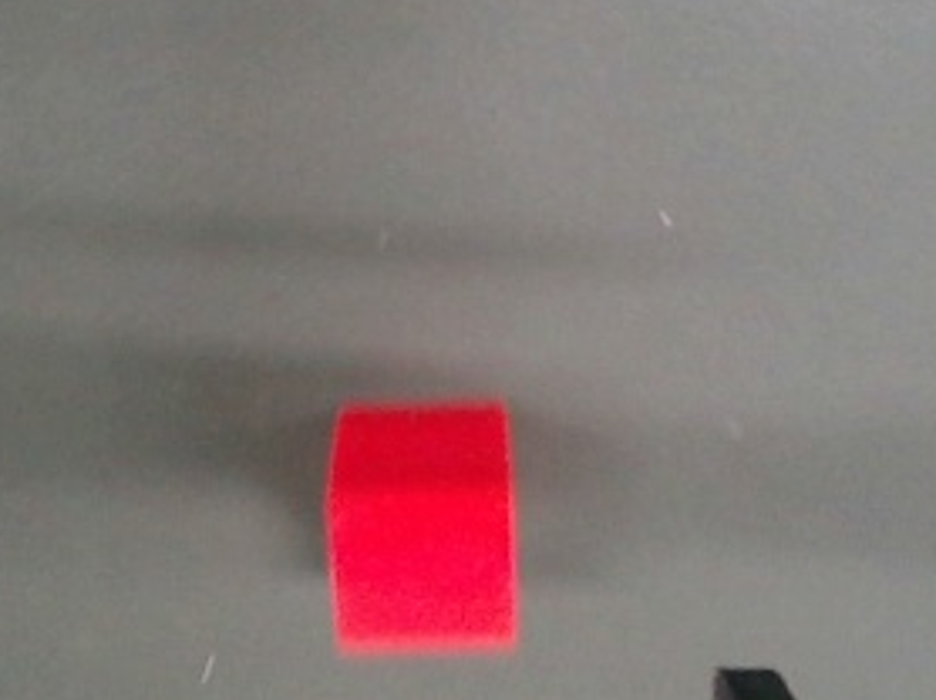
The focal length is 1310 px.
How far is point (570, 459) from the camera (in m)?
0.275
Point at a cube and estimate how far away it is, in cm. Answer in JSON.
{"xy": [419, 526], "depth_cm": 23.5}
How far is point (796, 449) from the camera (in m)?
0.273
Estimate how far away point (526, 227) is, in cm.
25.7
